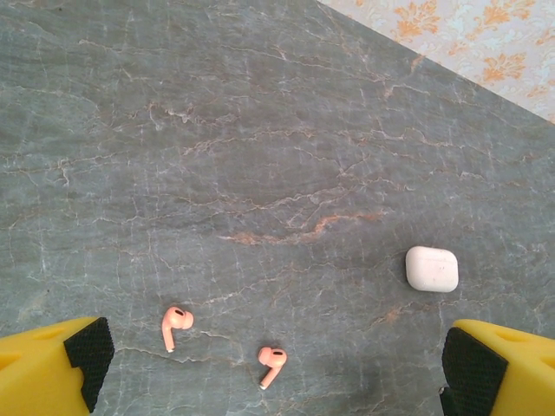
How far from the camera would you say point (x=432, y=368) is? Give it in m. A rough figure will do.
~0.34 meters
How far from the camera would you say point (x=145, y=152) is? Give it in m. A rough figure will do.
~0.29 meters
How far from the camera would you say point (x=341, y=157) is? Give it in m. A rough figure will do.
~0.36 meters
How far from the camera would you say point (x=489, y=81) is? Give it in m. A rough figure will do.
~0.47 meters
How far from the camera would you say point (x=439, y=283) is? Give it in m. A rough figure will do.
~0.34 meters
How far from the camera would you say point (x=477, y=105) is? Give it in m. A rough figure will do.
~0.47 meters
